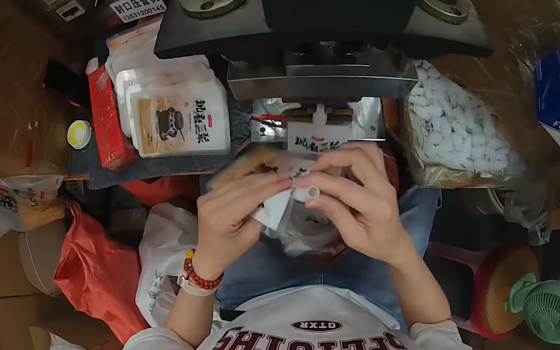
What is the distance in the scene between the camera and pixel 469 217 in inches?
37.06

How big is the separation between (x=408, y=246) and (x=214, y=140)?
0.326 meters

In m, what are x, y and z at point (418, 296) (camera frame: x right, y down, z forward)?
(0.181, 0.156, 0.284)

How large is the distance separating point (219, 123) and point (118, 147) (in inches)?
7.13

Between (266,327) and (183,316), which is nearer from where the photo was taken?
(266,327)

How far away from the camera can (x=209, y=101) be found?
1.337 ft

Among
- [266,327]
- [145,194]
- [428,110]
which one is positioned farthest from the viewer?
[145,194]

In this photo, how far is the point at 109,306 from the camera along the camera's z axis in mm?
551

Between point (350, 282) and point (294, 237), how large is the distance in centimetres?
16.1

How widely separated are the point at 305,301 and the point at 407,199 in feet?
1.156

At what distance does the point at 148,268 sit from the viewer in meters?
0.556

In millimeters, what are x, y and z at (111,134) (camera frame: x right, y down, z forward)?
(-298, -74, 398)

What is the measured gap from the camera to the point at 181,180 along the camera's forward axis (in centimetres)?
77.0

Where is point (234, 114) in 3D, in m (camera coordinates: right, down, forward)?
(-0.078, -0.102, 0.440)

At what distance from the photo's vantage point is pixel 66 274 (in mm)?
509

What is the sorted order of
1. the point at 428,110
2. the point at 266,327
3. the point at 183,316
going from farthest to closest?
the point at 428,110
the point at 183,316
the point at 266,327

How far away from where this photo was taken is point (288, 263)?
543 millimetres

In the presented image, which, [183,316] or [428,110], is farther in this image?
[428,110]

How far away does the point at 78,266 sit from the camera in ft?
1.853

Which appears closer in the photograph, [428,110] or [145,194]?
[428,110]

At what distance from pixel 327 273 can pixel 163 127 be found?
438 mm

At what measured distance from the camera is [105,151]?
38.9 cm

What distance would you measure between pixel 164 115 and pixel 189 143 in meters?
0.067
